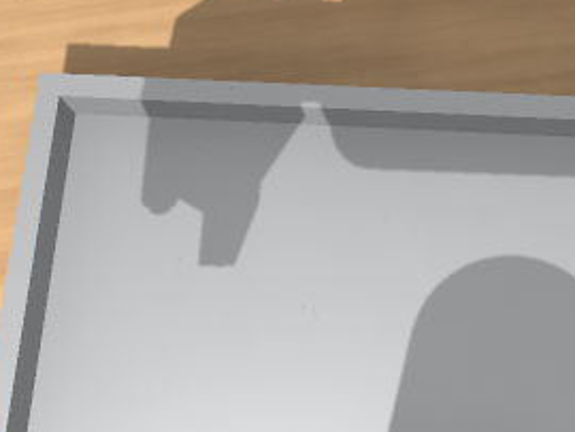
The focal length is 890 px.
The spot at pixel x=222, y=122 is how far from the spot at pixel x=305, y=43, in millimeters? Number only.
34
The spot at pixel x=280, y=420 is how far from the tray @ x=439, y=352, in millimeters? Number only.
45
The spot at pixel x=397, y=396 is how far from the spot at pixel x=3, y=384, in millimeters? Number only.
98
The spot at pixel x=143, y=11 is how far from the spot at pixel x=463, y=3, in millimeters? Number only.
94
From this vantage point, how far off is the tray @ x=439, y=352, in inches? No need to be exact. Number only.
9
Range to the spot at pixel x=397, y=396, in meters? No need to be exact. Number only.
0.23
